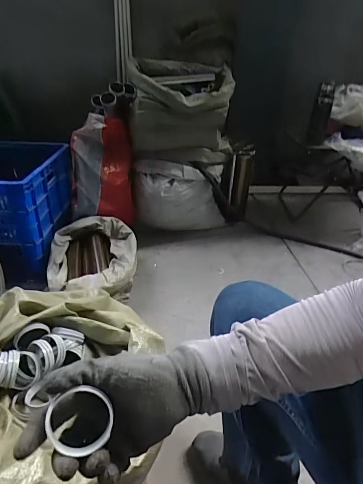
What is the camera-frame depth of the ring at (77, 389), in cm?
31.5
